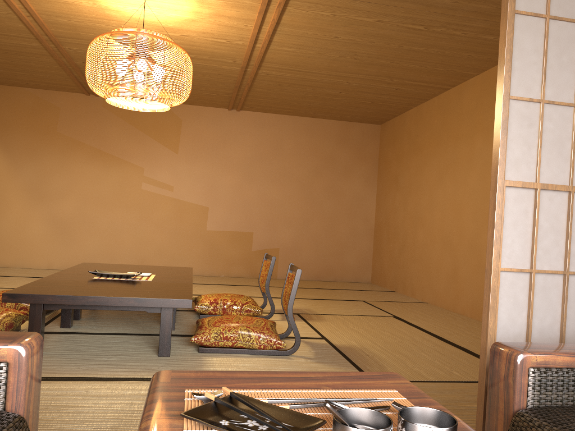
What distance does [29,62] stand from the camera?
571cm

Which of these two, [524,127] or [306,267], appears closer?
[524,127]

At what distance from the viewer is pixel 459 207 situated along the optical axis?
5365 mm

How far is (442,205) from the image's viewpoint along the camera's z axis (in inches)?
226

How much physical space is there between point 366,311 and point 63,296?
310 cm

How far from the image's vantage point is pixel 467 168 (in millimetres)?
5256

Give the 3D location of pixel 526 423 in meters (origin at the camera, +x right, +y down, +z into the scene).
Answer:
(0.56, 0.46, 1.17)

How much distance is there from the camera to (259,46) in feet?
15.6

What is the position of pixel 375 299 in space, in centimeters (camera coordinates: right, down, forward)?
(105, 89, 593)

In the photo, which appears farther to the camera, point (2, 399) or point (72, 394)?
point (72, 394)

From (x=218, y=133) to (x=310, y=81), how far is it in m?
2.09

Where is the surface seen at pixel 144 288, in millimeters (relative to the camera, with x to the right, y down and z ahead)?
(-902, 400, 3142)

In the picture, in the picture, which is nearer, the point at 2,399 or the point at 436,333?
the point at 2,399

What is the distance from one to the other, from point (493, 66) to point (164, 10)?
10.3ft

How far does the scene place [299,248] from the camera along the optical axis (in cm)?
763

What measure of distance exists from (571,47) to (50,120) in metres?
6.38

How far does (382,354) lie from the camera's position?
3294 mm

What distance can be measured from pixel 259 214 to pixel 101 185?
2289 millimetres

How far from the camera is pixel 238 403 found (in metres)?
0.82

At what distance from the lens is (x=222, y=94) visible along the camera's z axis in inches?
260

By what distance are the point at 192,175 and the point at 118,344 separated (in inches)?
176

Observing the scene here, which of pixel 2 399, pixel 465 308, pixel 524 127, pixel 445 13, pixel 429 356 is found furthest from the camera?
pixel 465 308

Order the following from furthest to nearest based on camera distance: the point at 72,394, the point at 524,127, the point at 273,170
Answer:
the point at 273,170 > the point at 524,127 > the point at 72,394
